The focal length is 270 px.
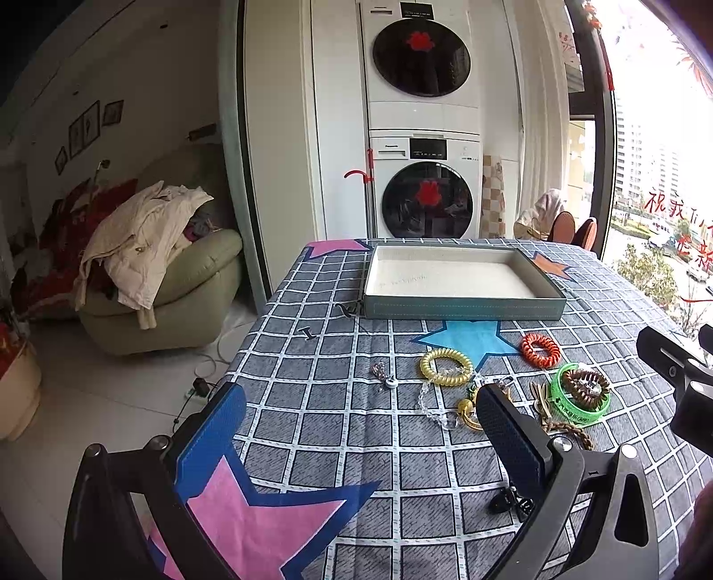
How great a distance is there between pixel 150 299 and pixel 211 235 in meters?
0.39

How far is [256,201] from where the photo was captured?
109.0 cm

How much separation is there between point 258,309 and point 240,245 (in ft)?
1.19

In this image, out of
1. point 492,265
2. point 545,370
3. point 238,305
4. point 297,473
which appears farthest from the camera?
point 238,305

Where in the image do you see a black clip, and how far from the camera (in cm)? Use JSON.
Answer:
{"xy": [508, 502], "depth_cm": 14.0}

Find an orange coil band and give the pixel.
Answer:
[540, 349]

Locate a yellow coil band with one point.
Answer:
(446,367)

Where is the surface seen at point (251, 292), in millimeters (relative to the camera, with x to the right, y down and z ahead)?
(-572, -70, 1380)

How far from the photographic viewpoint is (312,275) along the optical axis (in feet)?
1.65

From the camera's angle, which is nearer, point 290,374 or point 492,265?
point 290,374

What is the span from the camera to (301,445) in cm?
20.8

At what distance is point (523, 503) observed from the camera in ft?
0.44

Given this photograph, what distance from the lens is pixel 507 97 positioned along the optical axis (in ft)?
3.67

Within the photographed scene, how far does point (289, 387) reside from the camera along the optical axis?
269 mm

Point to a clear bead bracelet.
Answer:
(430, 404)

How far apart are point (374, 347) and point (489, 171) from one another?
1457 millimetres

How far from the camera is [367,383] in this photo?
0.873 ft

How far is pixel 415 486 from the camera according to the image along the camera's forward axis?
0.545ft

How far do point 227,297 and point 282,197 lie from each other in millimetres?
485

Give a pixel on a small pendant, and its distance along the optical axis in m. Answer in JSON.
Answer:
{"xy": [384, 377], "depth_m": 0.269}

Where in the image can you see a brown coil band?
(585, 387)

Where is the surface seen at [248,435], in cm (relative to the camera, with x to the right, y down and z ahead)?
(-10.1, 11.8, 21.5)

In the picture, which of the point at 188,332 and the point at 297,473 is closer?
the point at 297,473
